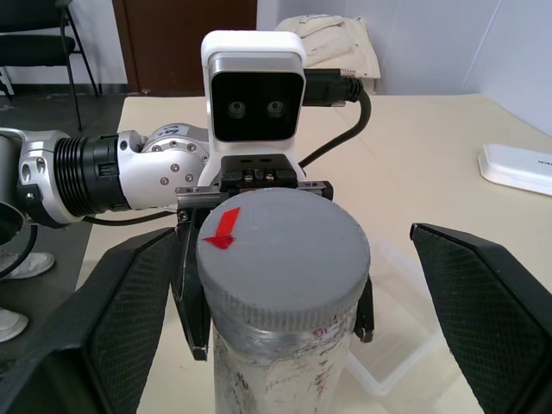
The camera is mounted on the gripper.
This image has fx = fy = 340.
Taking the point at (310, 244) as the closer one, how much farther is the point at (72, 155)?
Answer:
5.7 inches
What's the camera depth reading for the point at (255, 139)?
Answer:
7.0 inches
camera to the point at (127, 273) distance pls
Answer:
2.7 inches
